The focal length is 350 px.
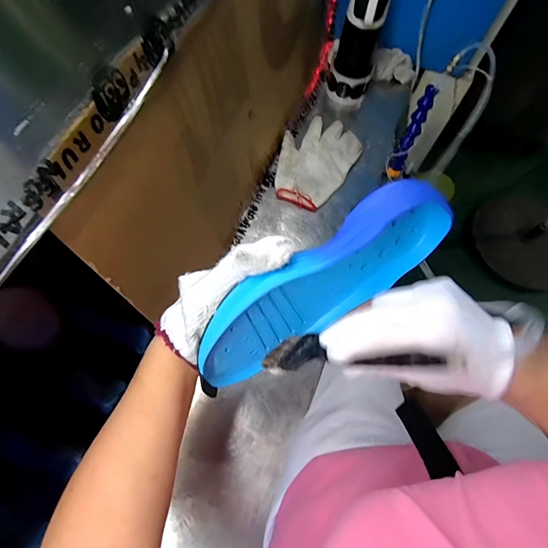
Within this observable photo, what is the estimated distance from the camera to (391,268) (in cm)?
31.4

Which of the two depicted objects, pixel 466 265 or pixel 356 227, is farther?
pixel 466 265

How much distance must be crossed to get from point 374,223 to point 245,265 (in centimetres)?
11.5

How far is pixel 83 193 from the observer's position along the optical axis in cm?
24.7

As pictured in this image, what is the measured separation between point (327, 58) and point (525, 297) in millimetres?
1197

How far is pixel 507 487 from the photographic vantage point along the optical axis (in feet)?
0.783

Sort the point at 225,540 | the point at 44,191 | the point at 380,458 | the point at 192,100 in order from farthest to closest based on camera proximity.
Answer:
the point at 225,540
the point at 380,458
the point at 192,100
the point at 44,191

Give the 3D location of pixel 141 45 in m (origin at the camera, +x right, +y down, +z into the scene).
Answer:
(-0.095, -0.162, 0.250)

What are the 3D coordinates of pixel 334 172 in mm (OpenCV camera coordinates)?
(108, -179, 622)

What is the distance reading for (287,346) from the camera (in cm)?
31.1

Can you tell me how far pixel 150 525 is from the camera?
24.2 cm

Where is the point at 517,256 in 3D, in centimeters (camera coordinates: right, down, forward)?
(91.7, -6.5, 132.5)

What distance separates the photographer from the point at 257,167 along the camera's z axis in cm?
58.7

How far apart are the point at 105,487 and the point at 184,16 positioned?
0.356 metres

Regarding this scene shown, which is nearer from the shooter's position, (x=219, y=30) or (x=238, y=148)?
(x=219, y=30)

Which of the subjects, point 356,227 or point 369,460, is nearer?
point 356,227

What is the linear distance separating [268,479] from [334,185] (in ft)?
1.512

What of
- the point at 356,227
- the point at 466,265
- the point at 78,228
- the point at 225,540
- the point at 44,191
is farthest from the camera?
the point at 466,265

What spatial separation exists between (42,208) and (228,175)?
28.6 cm

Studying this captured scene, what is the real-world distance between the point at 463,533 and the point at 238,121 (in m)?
0.464

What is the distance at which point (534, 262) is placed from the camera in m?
1.325

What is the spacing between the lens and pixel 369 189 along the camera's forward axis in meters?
0.632

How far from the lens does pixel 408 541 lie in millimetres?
216
